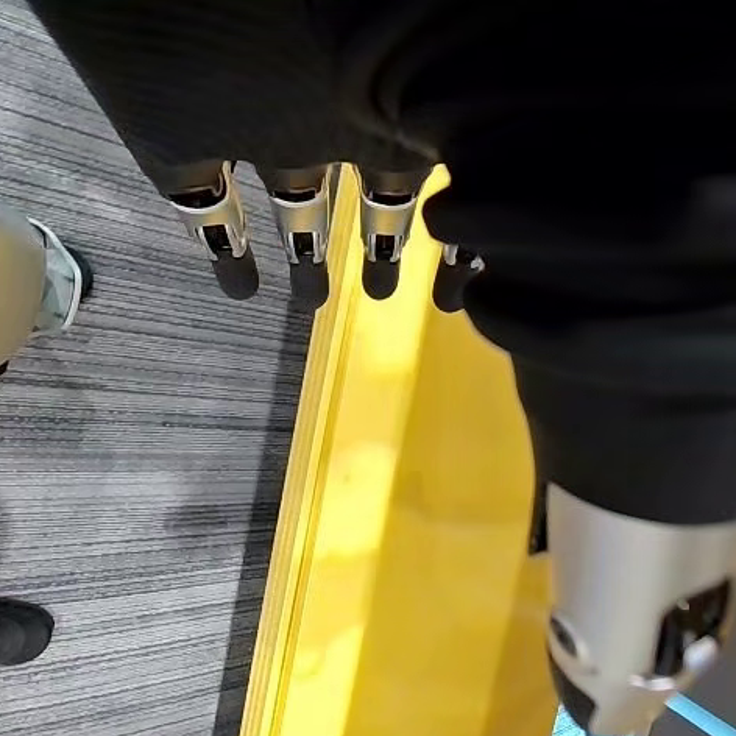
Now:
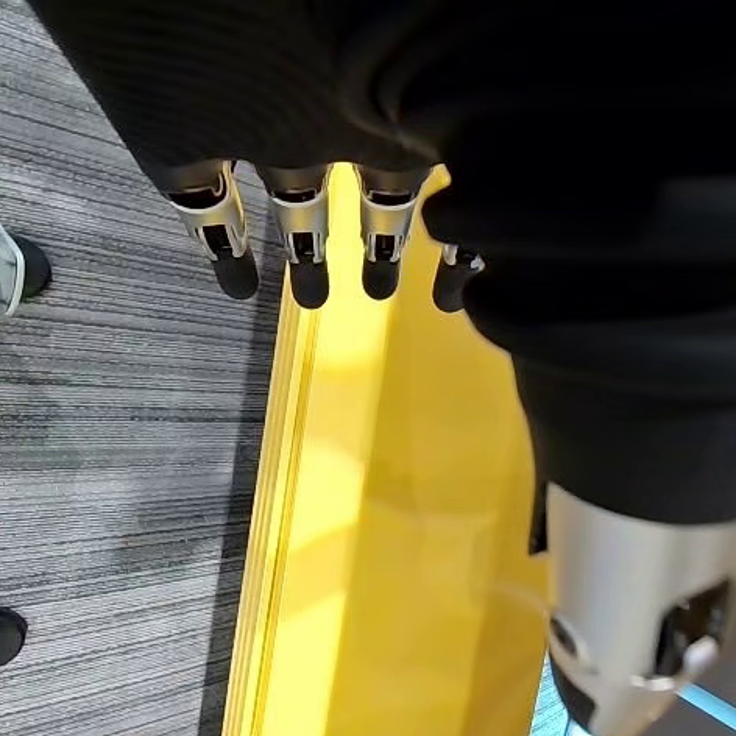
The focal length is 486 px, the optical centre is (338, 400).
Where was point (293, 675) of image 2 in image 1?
[312, 687]
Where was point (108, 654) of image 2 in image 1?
[129, 654]
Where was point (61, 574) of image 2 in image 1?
[88, 574]
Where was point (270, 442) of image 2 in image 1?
[299, 449]
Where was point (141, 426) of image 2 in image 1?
[171, 432]
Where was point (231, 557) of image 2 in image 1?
[252, 564]
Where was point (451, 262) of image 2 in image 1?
on the gripper
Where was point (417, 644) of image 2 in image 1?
[435, 662]
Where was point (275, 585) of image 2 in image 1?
[298, 596]
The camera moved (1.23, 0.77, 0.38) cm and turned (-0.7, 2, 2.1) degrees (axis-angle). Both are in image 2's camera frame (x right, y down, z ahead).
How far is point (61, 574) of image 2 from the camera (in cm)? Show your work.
Same point in image 1: (88, 574)
Lens distortion: small
With the camera's turn undone = (88, 574) rotated by (0.7, -2, -2.1) degrees = (74, 580)
Disparity in x = 74 - 61 = 13 px
Pixels from centre = 74 - 338 = -264 px
Depth = (focal length · move right - pixels from centre · move ahead) / disparity = (486 · 1.23 - (-264) · 0.38) / 13 = (597.78 - (-100.32)) / 13 = 698.1 / 13 = 53.7 cm
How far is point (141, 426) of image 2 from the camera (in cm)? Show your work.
Same point in image 1: (171, 432)
Lens distortion: small
With the camera's turn undone = (171, 432) rotated by (0.7, -2, -2.1) degrees = (153, 433)
Disparity in x = 153 - 141 = 12 px
Pixels from centre = 153 - 338 = -185 px
Depth = (focal length · move right - pixels from centre · move ahead) / disparity = (486 · 1.23 - (-185) · 0.38) / 12 = (597.78 - (-70.3)) / 12 = 668.08 / 12 = 55.7 cm
